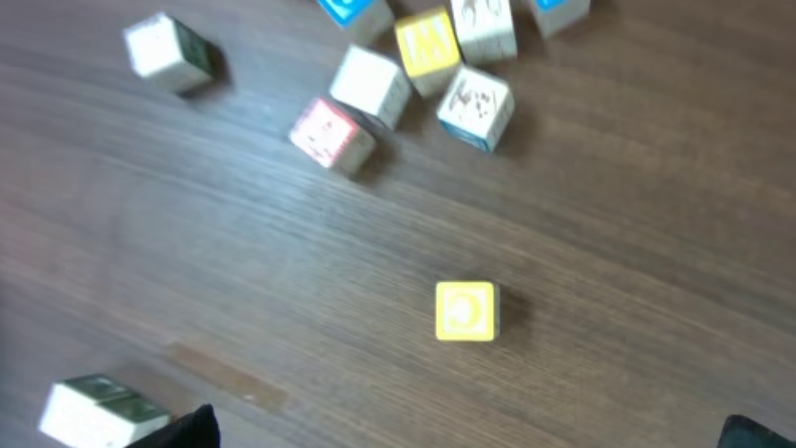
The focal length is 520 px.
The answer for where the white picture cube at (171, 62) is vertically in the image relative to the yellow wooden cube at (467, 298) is up.
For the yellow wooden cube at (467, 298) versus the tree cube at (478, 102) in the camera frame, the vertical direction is down.
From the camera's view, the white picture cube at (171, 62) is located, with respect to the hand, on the left.
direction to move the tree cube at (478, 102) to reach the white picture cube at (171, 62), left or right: left
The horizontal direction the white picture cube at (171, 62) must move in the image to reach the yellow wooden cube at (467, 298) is right.
